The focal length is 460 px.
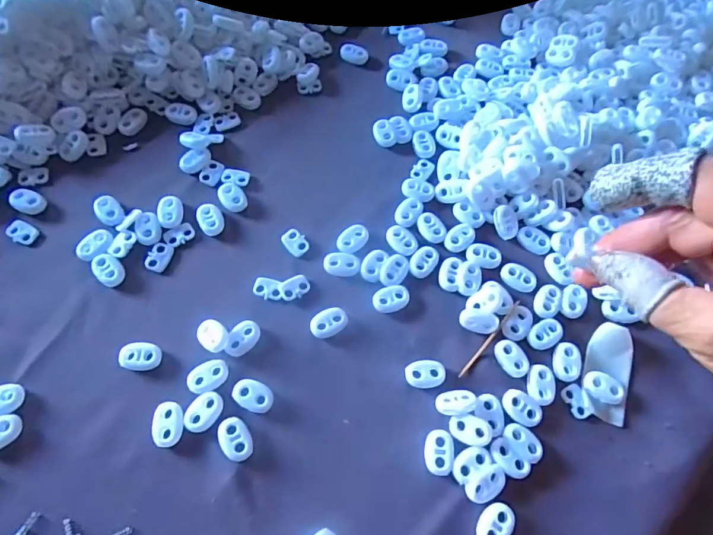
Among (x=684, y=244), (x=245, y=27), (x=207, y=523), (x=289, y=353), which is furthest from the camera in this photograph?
(x=245, y=27)

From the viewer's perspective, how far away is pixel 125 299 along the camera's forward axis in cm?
27.7

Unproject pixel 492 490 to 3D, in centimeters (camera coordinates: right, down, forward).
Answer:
(7.0, 11.5, 23.9)

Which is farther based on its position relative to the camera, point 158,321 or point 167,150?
point 167,150

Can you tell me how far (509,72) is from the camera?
360mm

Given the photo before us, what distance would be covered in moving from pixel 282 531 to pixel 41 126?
292mm

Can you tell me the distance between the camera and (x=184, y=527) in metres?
0.230

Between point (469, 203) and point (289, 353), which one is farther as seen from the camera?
point (469, 203)

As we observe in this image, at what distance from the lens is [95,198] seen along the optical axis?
29.5 centimetres

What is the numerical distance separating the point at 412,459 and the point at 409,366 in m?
0.049

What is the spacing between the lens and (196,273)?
28.7 centimetres

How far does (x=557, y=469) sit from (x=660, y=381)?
0.079 metres

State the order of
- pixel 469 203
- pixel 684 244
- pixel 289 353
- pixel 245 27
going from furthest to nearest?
pixel 245 27 > pixel 469 203 > pixel 289 353 > pixel 684 244

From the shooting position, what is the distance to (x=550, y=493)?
246mm

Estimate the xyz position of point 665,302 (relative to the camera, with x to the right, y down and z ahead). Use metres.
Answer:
(0.126, 0.014, 0.189)

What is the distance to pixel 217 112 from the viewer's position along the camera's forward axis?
13.10 inches

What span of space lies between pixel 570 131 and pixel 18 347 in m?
0.368

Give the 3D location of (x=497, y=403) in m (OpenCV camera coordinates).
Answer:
(0.079, 0.076, 0.258)

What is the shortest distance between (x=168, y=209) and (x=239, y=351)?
106 mm

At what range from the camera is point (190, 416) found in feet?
0.809

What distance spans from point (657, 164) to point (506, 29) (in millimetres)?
239

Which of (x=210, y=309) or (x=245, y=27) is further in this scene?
(x=245, y=27)

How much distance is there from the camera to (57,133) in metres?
0.308
